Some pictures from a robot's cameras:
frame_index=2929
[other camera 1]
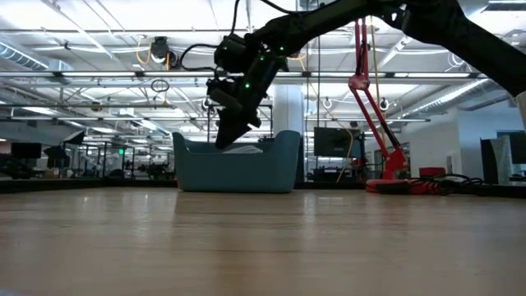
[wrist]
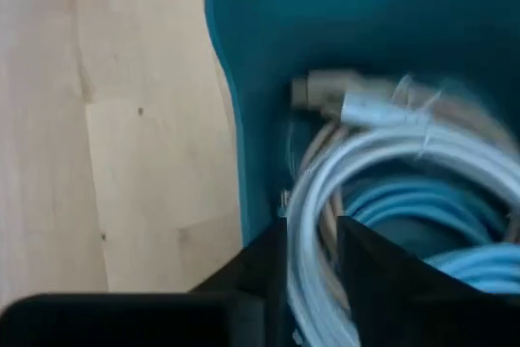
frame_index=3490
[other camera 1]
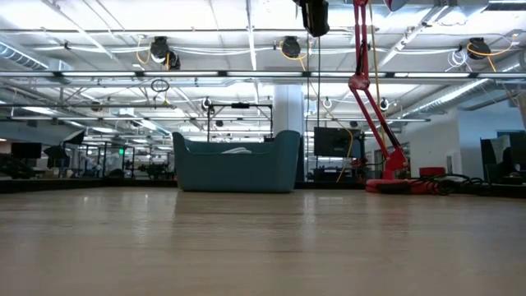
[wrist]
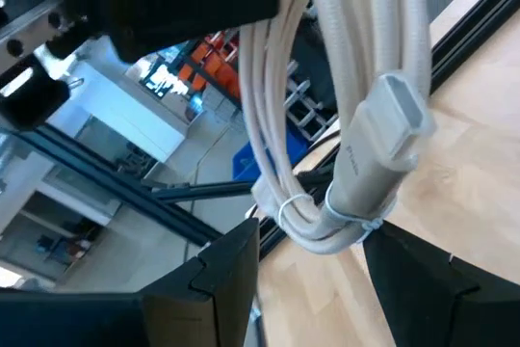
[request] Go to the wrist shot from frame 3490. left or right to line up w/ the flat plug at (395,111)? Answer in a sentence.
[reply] It's right for the flat plug at (395,111).
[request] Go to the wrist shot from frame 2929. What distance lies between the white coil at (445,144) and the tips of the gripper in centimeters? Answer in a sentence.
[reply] That's about 8.9 centimetres.
